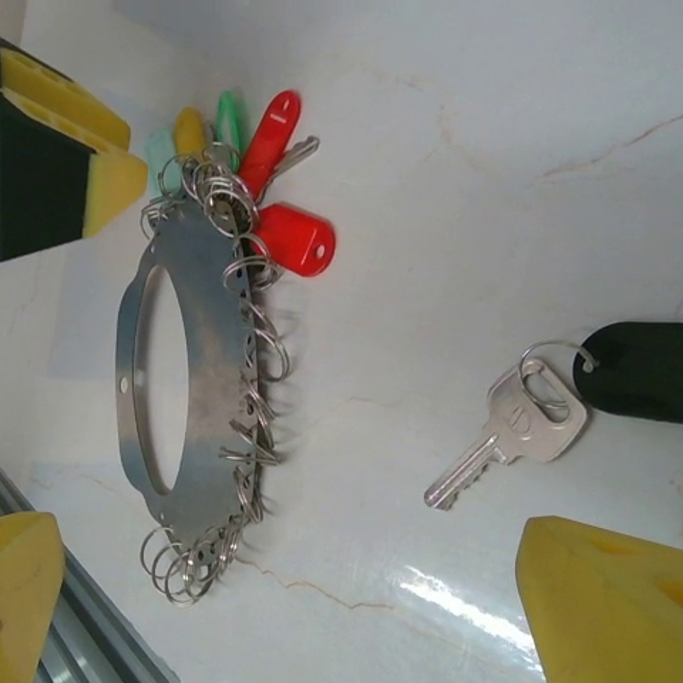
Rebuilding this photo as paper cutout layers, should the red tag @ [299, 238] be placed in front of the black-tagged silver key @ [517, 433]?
No.
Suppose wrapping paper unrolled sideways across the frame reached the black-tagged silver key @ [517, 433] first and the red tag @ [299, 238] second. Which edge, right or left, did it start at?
Right.
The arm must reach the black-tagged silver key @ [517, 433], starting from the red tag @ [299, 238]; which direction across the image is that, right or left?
Right.
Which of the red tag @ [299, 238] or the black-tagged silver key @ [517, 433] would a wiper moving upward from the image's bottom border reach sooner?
The black-tagged silver key.
